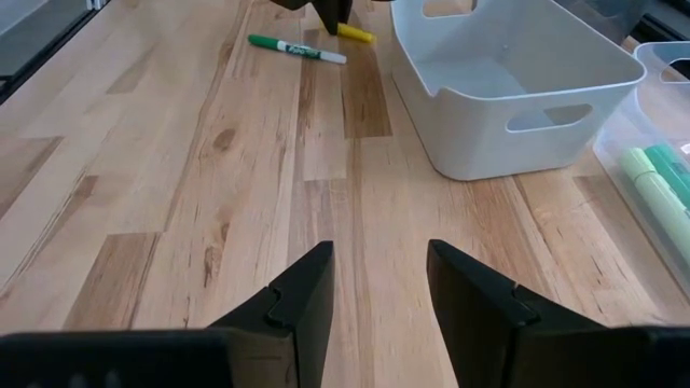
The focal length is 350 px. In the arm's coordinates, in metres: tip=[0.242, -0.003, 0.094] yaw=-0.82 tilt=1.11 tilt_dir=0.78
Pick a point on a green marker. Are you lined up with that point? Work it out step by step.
Green marker: pixel (266, 42)
Spot straight below the gripper: (383, 364)
Gap right in the picture ≈ -0.123 m
Gap up in the picture ≈ 0.374 m
Picture right, in the arm's axes = (cos(yaw), sin(yaw)) = (cos(-0.82), sin(-0.82)) = (0.682, -0.731)
Picture up, in the arm's axes = (-sin(yaw), cos(yaw)) = (0.731, 0.682)
Move = gap right · picture right + gap up · picture up = -0.123 · (0.682, -0.731) + 0.374 · (0.731, 0.682) = (0.190, 0.345) m
New position = tip + move = (0.242, -0.003) + (0.190, 0.345) = (0.432, 0.342) m
Length of the move = √(0.190² + 0.345²) = 0.394 m
Lined up (within 0.02 m)? 0.394 ≥ 0.02, so no
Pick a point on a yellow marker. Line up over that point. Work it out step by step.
Yellow marker: pixel (348, 31)
Spot straight below the gripper: (383, 364)
Gap right in the picture ≈ -0.020 m
Gap up in the picture ≈ 0.389 m
Picture right, in the arm's axes = (cos(yaw), sin(yaw)) = (cos(-0.82), sin(-0.82)) = (0.682, -0.731)
Picture up, in the arm's axes = (-sin(yaw), cos(yaw)) = (0.731, 0.682)
Move = gap right · picture right + gap up · picture up = -0.020 · (0.682, -0.731) + 0.389 · (0.731, 0.682) = (0.271, 0.280) m
New position = tip + move = (0.242, -0.003) + (0.271, 0.280) = (0.513, 0.277) m
Length of the move = √(0.271² + 0.280²) = 0.390 m
Lined up before the move (within 0.02 m)? 0.390 ≥ 0.02, so no
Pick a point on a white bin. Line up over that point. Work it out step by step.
White bin: pixel (513, 79)
Spot straight below the gripper: (383, 364)
Gap right in the picture ≈ 0.153 m
Gap up in the picture ≈ 0.275 m
Picture right, in the arm's axes = (cos(yaw), sin(yaw)) = (cos(-0.82), sin(-0.82)) = (0.682, -0.731)
Picture up, in the arm's axes = (-sin(yaw), cos(yaw)) = (0.731, 0.682)
Move = gap right · picture right + gap up · picture up = 0.153 · (0.682, -0.731) + 0.275 · (0.731, 0.682) = (0.305, 0.076) m
New position = tip + move = (0.242, -0.003) + (0.305, 0.076) = (0.547, 0.073) m
Length of the move = √(0.305² + 0.076²) = 0.314 m
Lined up before the move (within 0.02 m)? 0.314 ≥ 0.02, so no
